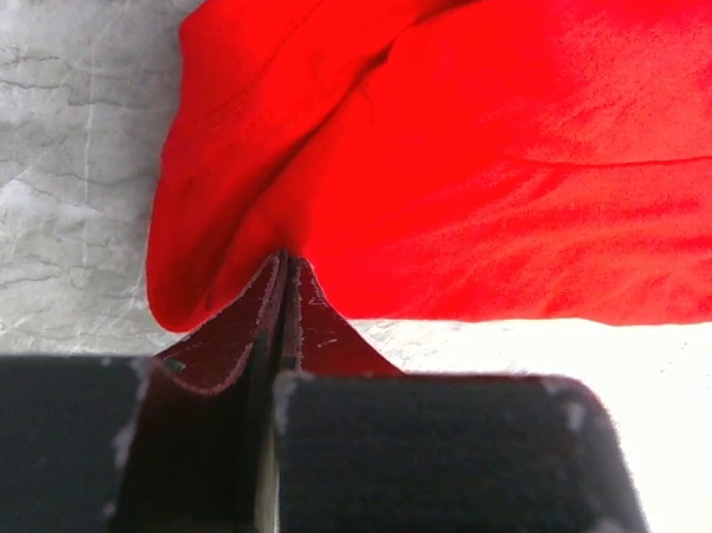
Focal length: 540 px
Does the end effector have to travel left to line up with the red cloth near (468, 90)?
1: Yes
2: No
2
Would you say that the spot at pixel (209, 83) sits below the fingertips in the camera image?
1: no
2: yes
1
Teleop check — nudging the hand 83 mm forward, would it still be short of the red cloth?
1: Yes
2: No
2
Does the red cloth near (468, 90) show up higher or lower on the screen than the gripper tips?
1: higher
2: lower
1
